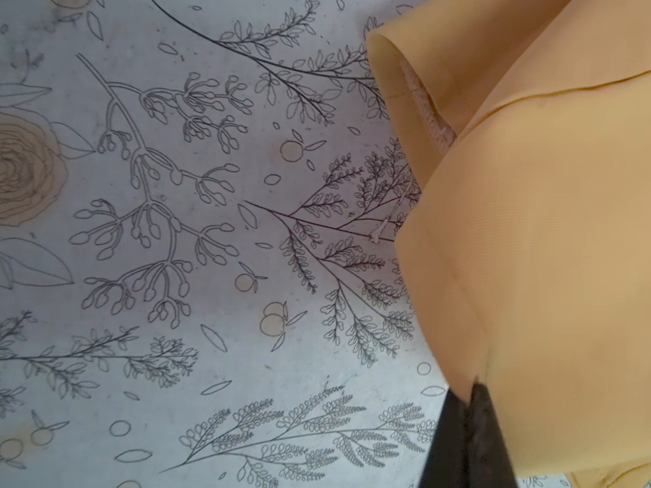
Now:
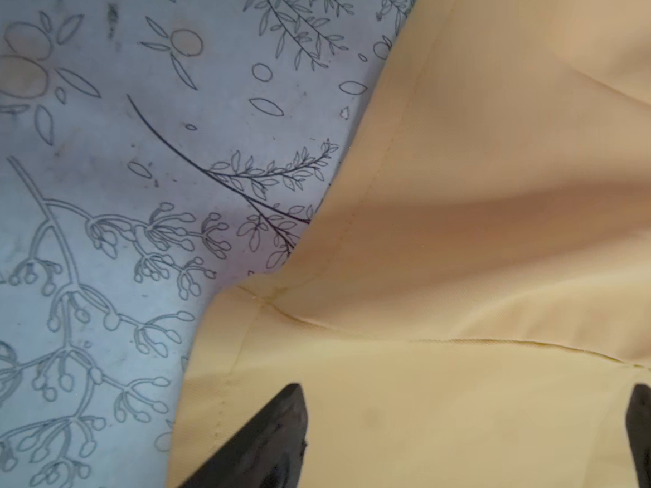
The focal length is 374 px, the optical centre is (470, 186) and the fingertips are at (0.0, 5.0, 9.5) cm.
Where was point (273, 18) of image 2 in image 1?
out of view
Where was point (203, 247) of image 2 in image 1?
[231, 106]
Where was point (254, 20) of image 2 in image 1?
out of view
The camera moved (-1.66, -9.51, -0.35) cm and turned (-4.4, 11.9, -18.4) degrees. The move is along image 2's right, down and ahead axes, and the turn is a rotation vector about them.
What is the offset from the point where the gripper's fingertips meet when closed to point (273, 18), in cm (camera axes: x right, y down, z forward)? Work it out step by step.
Same point in image 1: out of view, so can't triangulate
Depth ≈ 13.0 cm
Right of the camera ≈ -6.8 cm
Down from the camera ≈ -5.5 cm
Offset = (right, down, depth) − fingertips = (-6.8, -5.5, 13.0) − (0.0, 5.0, 9.5) = (-6.8, -10.5, 3.5) cm
Between the fingers? no
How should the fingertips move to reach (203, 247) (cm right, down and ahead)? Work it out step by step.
Same point in image 1: (231, 106)
Lens distortion: small
Corrected for the turn = (231, 106) rotated by (4.4, -11.9, 18.4) degrees = (148, -42)
Disparity in y = -42 − 247 = -289 px
Pixels from centre = -42 − 186 = -228 px
Depth = (focal length × move down − pixels from centre × move ahead) / disparity = (374 × (-9.51) − (-228) × (-0.35)) / (-289) = (-3556.74 − 79.8) / (-289) = -3636.54 / (-289) = 12.6 cm
Right of the camera ≈ -9.0 cm
Down from the camera ≈ 1.9 cm
Offset = (right, down, depth) − fingertips = (-9.0, 1.9, 12.6) − (0.0, 5.0, 9.5) = (-9.0, -3.1, 3.1) cm
Between the fingers? no
